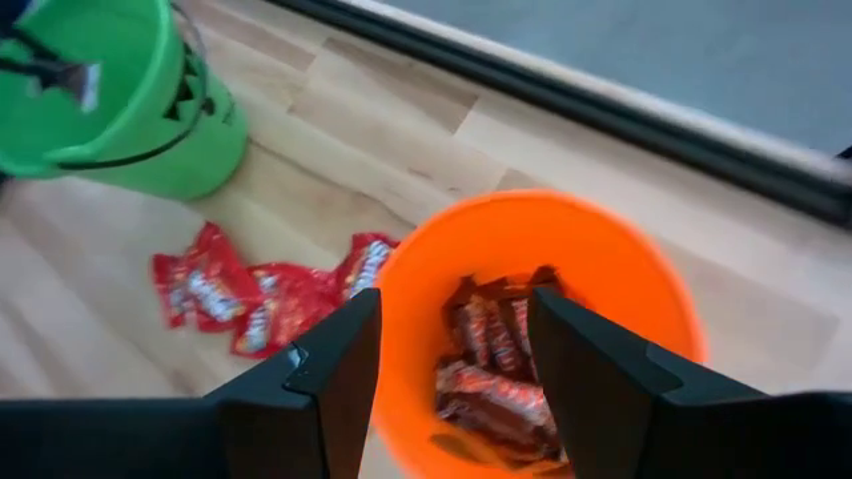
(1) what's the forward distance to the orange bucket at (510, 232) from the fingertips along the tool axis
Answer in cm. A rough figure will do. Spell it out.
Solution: twelve centimetres
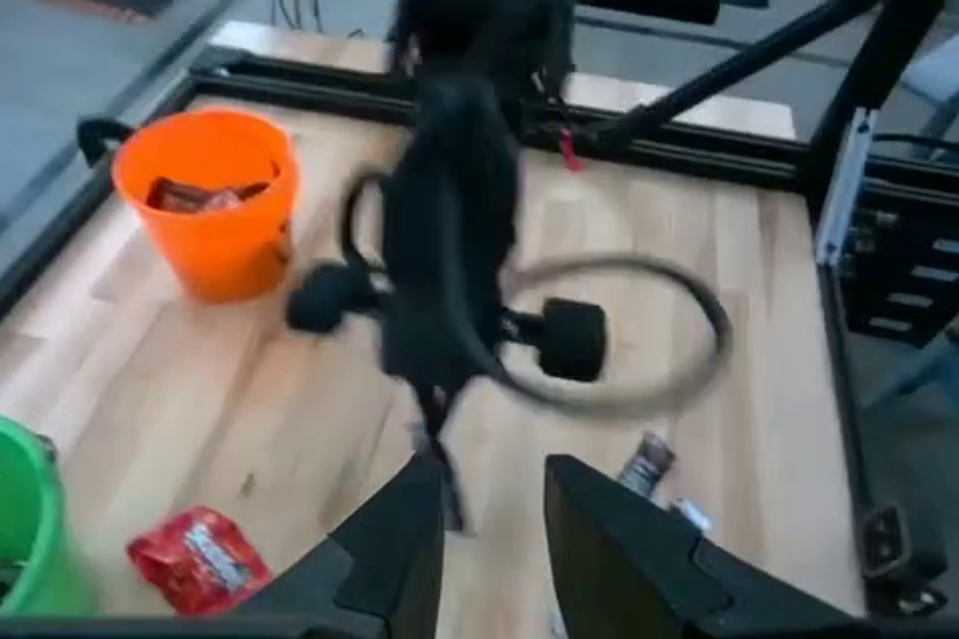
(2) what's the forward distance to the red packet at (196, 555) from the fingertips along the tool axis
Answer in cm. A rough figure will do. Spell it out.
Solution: twenty-seven centimetres
